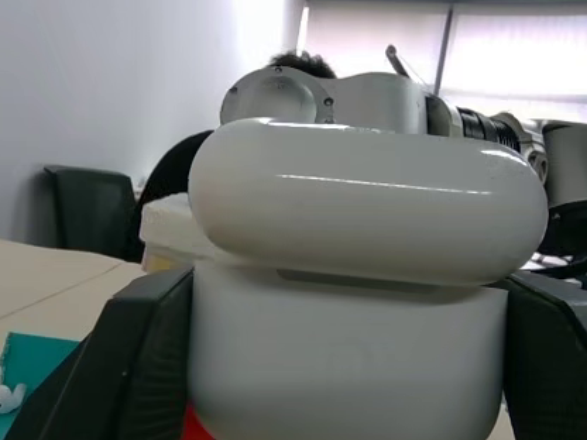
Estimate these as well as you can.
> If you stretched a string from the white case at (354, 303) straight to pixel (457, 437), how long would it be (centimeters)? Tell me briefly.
Approximately 2.5cm.
